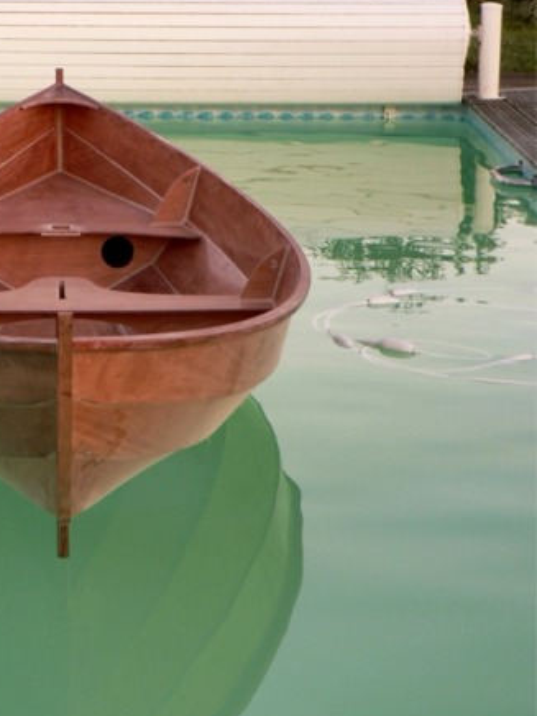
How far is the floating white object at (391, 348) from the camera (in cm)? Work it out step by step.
Edges: (367, 344), (417, 351)
Real size ≈ 19.6 cm
Size in the image = √((417 − 367)² + (351 − 344)²) = 50 px
Focal length ≈ 1580 px
Distance from the camera = focal length × real size ÷ size in the image = 1580 × 19.6 ÷ 50 = 619.4 cm
